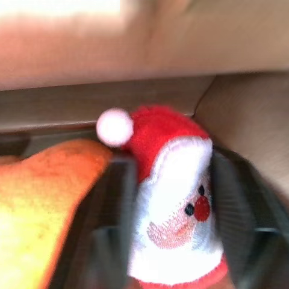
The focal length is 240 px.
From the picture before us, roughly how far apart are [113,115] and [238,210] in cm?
5.5

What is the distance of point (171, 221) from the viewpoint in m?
0.086

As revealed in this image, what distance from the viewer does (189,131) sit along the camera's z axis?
0.087m

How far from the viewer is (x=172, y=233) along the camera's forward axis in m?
0.086

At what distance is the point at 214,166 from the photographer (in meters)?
0.088

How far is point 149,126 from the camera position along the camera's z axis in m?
0.094

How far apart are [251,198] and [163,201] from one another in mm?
30

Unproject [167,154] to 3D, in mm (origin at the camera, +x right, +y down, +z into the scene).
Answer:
(8, 4, 82)

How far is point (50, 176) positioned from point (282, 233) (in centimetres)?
8.4

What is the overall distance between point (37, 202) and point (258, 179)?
7.9cm

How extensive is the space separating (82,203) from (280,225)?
5.4 cm

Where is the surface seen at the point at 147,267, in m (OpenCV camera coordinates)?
(0.001, 0.046, 0.089)

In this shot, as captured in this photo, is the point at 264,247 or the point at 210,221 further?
the point at 210,221

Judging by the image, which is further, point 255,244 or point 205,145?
point 205,145

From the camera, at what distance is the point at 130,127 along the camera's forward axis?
9.5 cm

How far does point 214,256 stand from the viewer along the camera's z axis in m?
0.089

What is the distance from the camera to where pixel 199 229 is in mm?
87

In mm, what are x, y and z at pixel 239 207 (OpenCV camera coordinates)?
(27, 18, 68)

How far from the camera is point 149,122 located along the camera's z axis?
96 millimetres

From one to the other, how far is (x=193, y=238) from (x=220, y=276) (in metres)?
0.028
